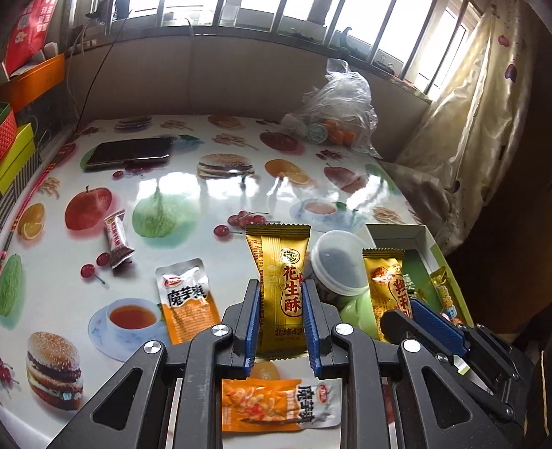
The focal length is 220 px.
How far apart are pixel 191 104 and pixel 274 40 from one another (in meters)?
0.256

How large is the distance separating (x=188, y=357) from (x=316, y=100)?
0.484 metres

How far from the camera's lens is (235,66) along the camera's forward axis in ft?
1.402

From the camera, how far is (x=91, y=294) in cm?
16.8

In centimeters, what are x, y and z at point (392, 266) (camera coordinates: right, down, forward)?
(8.1, 2.8, 13.8)

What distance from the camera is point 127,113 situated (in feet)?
1.350

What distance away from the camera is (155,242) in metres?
0.231

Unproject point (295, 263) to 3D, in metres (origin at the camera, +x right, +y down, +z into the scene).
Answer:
(0.011, 0.021, 0.121)

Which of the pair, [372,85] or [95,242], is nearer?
[95,242]

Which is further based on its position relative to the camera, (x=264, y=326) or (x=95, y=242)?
(x=95, y=242)

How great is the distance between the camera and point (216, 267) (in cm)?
23.2

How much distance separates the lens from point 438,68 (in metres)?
0.476

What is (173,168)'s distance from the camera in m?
0.320

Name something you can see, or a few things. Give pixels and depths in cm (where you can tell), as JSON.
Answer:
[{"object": "fruit-print table", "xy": [193, 189], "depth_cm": 29.9}, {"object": "phone", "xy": [129, 151], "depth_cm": 31.1}, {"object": "small brown candy bar", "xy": [117, 240], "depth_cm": 19.9}, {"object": "gold peanut-crisp packet", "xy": [285, 313], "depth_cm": 10.7}, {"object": "clear plastic bag", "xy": [339, 105]}]

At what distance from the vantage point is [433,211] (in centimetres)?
59.1

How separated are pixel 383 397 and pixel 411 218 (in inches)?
16.48

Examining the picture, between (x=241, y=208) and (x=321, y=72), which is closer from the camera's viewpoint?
(x=241, y=208)

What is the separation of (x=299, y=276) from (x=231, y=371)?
6.3cm
